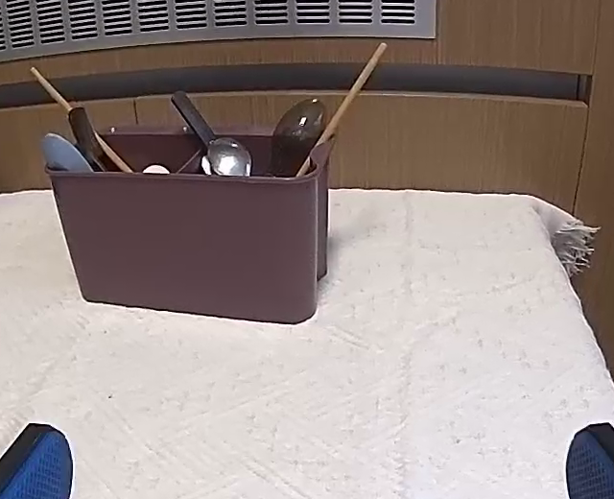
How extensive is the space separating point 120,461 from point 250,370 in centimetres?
9.8

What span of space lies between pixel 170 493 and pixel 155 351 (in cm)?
11.6

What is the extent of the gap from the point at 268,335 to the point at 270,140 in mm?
135

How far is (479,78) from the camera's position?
1.691ft

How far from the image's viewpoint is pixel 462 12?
18.93 inches

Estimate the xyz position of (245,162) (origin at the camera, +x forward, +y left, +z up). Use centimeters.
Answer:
(40.4, 4.3, 6.0)

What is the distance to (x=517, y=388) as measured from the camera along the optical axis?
1.066ft

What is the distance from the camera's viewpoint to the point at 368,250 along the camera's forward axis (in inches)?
18.37

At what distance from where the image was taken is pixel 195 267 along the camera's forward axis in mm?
383

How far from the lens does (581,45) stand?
47.8 centimetres

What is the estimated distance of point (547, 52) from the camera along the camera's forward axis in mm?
487

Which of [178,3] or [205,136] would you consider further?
[178,3]

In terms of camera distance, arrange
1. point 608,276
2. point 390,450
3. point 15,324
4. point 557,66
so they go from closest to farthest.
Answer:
point 390,450 → point 15,324 → point 557,66 → point 608,276

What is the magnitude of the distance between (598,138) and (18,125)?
601 mm

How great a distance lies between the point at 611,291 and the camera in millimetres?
598

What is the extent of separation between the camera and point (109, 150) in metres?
0.412

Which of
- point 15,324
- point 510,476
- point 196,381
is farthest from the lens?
point 15,324

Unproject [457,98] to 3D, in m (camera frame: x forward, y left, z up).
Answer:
(0.520, -0.138, 0.139)

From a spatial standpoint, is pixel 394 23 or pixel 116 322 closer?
pixel 116 322

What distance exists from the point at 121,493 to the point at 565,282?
0.337 m

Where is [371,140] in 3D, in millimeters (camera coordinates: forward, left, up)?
(550, -61, 103)
